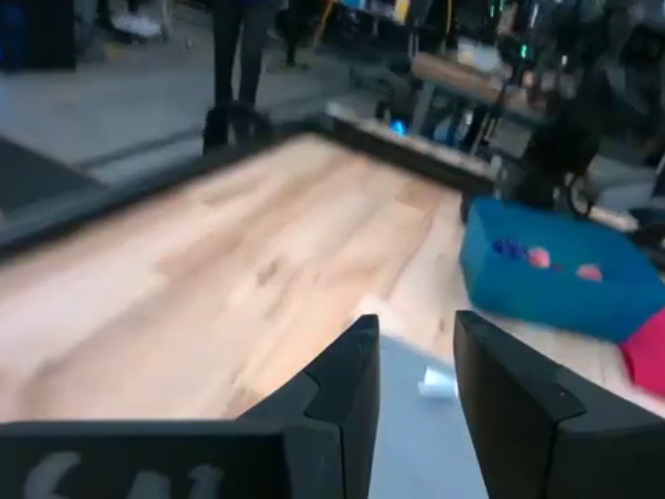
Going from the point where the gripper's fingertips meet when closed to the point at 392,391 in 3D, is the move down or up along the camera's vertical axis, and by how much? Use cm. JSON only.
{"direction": "down", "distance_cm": 7.9}

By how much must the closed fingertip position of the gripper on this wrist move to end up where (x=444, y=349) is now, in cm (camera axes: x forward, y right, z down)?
(25.1, 7.1, 6.2)

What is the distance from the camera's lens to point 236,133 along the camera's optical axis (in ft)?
2.065

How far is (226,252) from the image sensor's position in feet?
1.327

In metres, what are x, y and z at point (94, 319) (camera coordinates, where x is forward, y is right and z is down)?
(0.309, -0.156, 0.046)

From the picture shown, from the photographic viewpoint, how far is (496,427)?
7.6 cm

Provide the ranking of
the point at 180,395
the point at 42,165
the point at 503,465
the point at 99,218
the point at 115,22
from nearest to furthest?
the point at 503,465, the point at 180,395, the point at 99,218, the point at 42,165, the point at 115,22

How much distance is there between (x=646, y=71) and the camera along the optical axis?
0.411m

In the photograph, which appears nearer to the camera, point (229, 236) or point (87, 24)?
point (229, 236)

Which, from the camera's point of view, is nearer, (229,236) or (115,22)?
(229,236)

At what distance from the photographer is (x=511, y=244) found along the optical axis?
46.3cm

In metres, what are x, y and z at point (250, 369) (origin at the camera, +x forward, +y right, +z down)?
(0.302, -0.054, 0.079)

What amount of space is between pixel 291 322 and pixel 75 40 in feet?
11.183

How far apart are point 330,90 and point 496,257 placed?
3.711 metres

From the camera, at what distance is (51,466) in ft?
0.126

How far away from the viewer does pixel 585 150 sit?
1.860ft

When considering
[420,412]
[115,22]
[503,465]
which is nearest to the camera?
[503,465]

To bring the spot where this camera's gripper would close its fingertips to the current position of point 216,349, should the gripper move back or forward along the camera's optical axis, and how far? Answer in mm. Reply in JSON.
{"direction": "forward", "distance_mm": 202}

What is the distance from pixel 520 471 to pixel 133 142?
2.655 meters

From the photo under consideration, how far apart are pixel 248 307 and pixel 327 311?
6.3cm

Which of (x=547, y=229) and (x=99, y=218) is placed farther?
(x=547, y=229)

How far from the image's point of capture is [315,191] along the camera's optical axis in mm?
550

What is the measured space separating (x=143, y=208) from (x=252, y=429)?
435 mm

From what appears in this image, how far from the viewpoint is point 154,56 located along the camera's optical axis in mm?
3797

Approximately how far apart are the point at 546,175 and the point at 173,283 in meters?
0.506

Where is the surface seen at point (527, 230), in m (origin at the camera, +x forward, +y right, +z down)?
(0.486, 0.218, -0.021)

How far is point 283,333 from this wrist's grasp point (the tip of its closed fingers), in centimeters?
23.9
